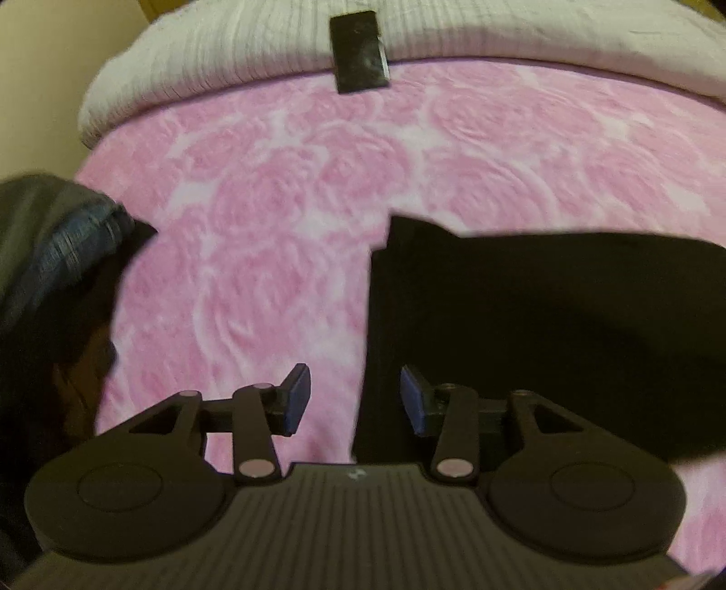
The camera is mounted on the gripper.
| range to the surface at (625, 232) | 24 cm |
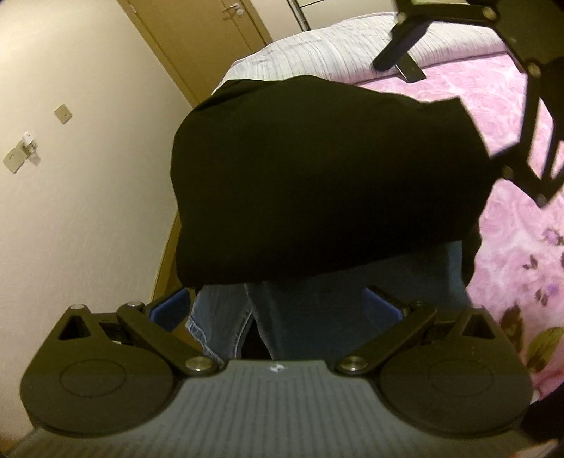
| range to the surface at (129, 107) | 122 cm |
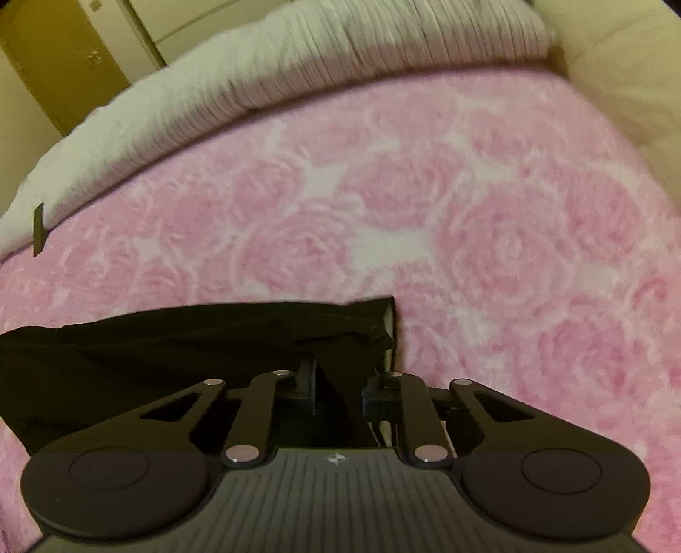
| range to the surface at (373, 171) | 34 cm |
